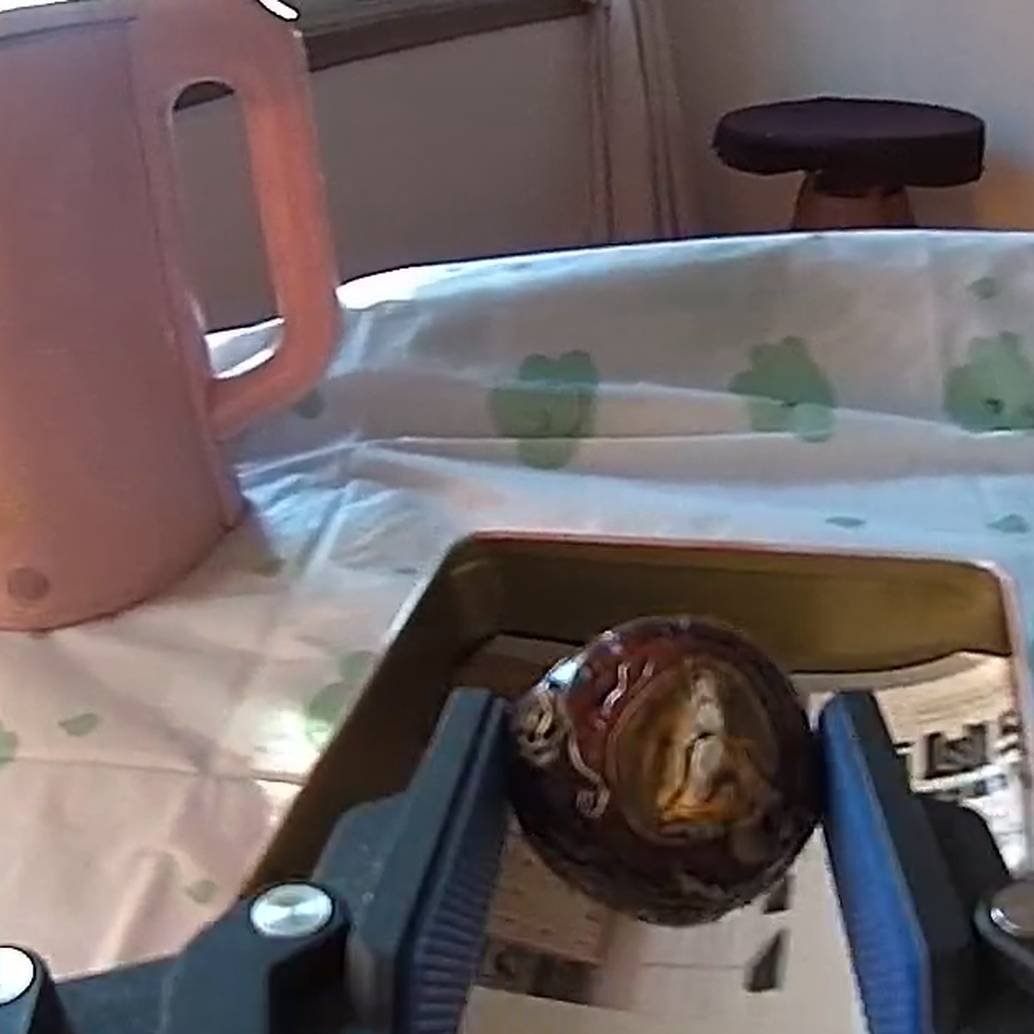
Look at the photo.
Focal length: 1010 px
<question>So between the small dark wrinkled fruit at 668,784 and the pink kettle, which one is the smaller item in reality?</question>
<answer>the small dark wrinkled fruit</answer>
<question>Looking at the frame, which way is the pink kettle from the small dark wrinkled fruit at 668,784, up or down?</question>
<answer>up</answer>
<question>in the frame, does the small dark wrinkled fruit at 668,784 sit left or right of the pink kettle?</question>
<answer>right</answer>
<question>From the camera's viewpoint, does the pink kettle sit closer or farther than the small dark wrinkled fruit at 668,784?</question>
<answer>farther</answer>
